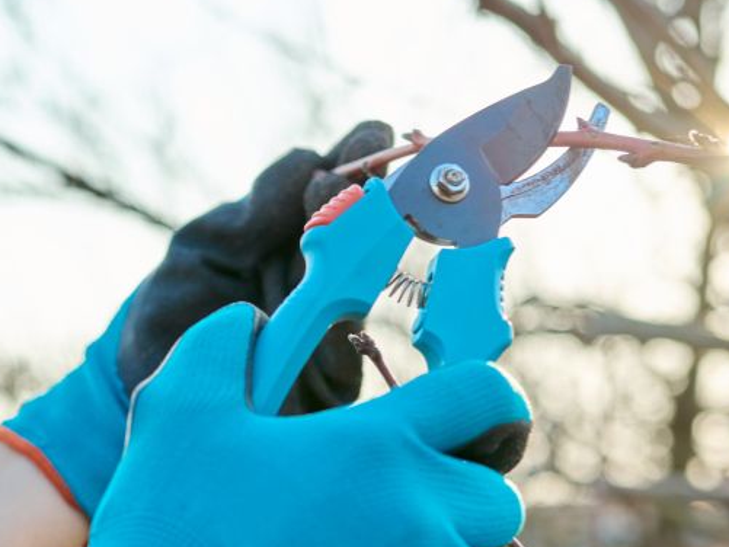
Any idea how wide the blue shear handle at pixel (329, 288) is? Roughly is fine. That'd be about 3 centimetres.
